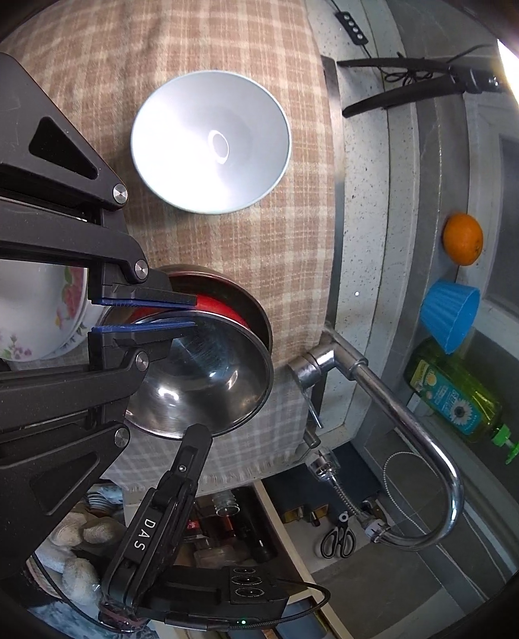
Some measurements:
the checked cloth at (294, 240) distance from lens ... 252mm
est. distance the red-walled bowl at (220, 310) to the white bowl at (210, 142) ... 140mm
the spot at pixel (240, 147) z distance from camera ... 161mm
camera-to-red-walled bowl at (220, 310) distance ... 137mm
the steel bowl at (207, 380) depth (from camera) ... 182mm
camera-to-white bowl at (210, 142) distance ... 161mm
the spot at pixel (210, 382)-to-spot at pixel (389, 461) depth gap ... 276mm
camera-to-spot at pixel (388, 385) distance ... 417mm
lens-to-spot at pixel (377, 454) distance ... 488mm
